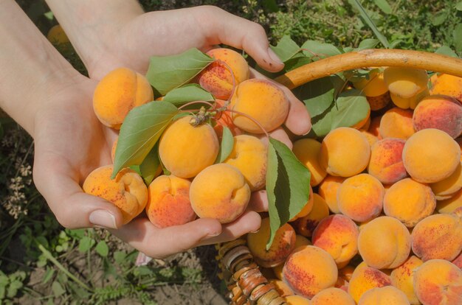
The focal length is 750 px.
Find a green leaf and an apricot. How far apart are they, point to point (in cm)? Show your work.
Green leaf: pixel (284, 186), depth ≈ 49.9 cm
Apricot: pixel (119, 190), depth ≈ 48.5 cm
Difference across the image ≈ 10.8 cm
Depth difference = 49.9 − 48.5 = 1.4 cm
Total distance = √(difference across the image² + depth difference²) = √(10.8² + 1.4²) = 10.9 cm
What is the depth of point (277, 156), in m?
0.493
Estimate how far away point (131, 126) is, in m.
0.480
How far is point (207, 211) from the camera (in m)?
0.479
